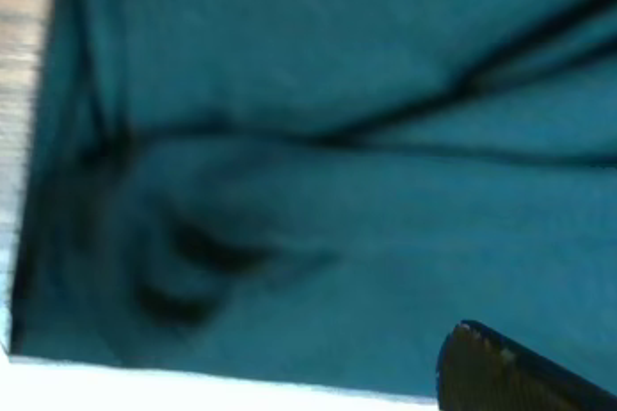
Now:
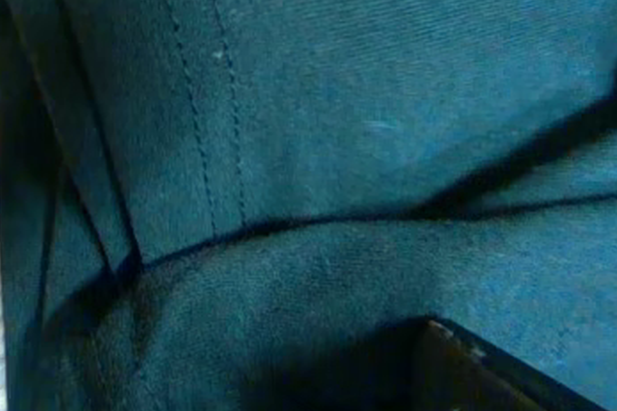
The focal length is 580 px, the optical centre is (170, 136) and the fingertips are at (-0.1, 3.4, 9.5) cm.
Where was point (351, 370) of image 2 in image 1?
[242, 230]
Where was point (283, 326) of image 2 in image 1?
[206, 194]
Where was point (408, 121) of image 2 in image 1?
[305, 81]
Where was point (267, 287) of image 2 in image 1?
[201, 169]
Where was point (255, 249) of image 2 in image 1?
[198, 145]
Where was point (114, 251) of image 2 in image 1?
[110, 127]
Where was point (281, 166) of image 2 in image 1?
[222, 92]
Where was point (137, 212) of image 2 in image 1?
[128, 106]
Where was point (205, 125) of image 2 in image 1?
[177, 57]
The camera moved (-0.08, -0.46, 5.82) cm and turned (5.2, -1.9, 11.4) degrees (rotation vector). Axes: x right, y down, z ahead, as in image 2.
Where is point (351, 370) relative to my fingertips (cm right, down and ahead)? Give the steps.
In image 1: (242, 230)
Lens distortion: small
Corrected for the turn = (242, 230) rotated by (-5.2, 1.9, -11.4) degrees = (286, 267)
Disparity in y = 267 - 370 = -103 px
Pixels from centre = 267 - 136 = 131 px
Depth = (focal length * move down - pixels from centre * move ahead) / disparity = (580 * (-0.46) - 131 * 5.82) / (-103) = (-266.8 - 762.42) / (-103) = -1029.22 / (-103) = 10.0 cm
Right of the camera = (x - centre x) * depth / focal length = (351 - 170) * 10.0 / 580 = 3.1 cm
Down from the camera = (y - centre y) * depth / focal length = (370 - 136) * 10.0 / 580 = 4.0 cm
From the fingertips = (right, down, depth) - fingertips = (3.1, 4.0, 10.0) - (-0.1, 3.4, 9.5) = (3.2, 0.6, 0.5) cm
Between the fingers? maybe
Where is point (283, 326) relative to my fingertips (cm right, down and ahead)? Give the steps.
In image 1: (206, 194)
Lens distortion: small
Corrected for the turn = (206, 194) rotated by (-5.2, 1.9, -11.4) degrees = (242, 237)
Disparity in y = 237 - 326 = -89 px
Pixels from centre = 237 - 136 = 101 px
Depth = (focal length * move down - pixels from centre * move ahead) / disparity = (580 * (-0.46) - 101 * 5.82) / (-89) = (-266.8 - 587.82) / (-89) = -854.62 / (-89) = 9.6 cm
Right of the camera = (x - centre x) * depth / focal length = (283 - 170) * 9.6 / 580 = 1.9 cm
Down from the camera = (y - centre y) * depth / focal length = (326 - 136) * 9.6 / 580 = 3.1 cm
From the fingertips = (right, down, depth) - fingertips = (1.9, 3.1, 9.6) - (-0.1, 3.4, 9.5) = (2.0, -0.3, 0.1) cm
Between the fingers? yes
